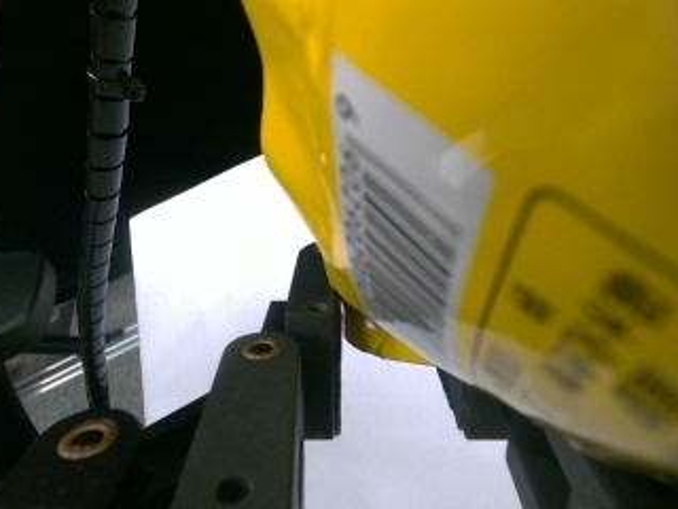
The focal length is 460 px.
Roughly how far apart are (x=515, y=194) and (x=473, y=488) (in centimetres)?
18.0

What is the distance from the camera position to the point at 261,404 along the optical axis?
62 millimetres

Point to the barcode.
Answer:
(403,236)

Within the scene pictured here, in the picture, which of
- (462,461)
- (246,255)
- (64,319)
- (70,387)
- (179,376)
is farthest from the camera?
(64,319)

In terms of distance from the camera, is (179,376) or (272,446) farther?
(179,376)

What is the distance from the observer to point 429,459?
19.8cm

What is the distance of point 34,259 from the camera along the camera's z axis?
27.5 cm

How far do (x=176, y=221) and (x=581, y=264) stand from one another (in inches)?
14.54

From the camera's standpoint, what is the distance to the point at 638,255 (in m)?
0.036

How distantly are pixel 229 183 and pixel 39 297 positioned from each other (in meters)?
0.172

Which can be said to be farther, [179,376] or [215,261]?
[215,261]

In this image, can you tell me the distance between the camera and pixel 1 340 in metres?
0.237

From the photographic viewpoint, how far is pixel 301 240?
31.6cm

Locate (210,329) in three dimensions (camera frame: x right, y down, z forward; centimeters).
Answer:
(-7.9, 4.7, 28.7)

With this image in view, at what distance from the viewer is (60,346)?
1229 mm

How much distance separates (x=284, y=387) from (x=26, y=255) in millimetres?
276

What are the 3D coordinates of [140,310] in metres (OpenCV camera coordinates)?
(-0.136, 0.039, 0.320)

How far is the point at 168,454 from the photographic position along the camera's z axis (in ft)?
0.213
